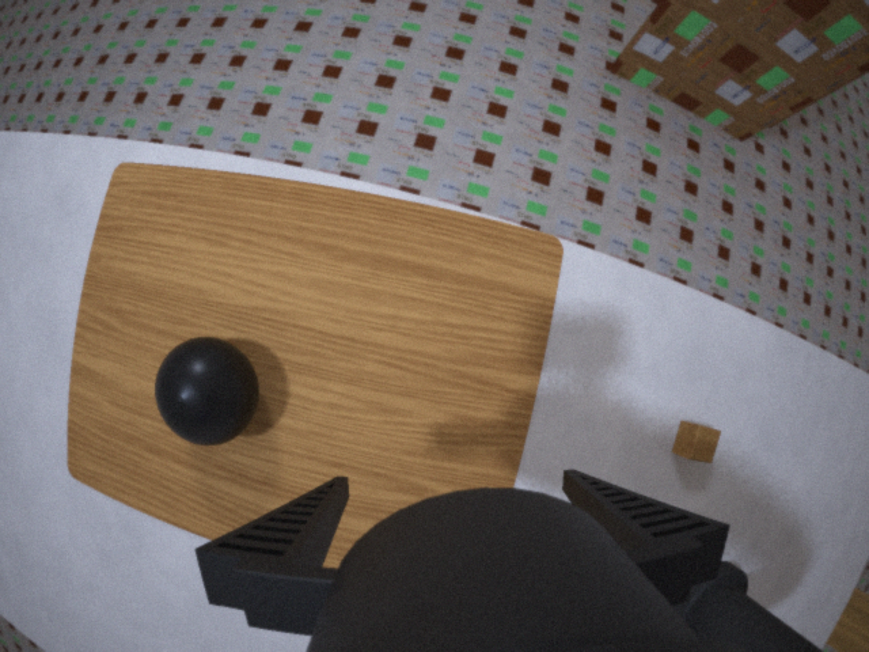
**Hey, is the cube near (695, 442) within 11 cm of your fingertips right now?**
no

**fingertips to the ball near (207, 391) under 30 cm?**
yes

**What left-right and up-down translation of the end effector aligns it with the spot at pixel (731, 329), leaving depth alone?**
The move is 25.1 cm to the right and 5.9 cm up.

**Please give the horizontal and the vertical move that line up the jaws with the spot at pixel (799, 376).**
Correction is 36.0 cm to the right and 1.0 cm up.

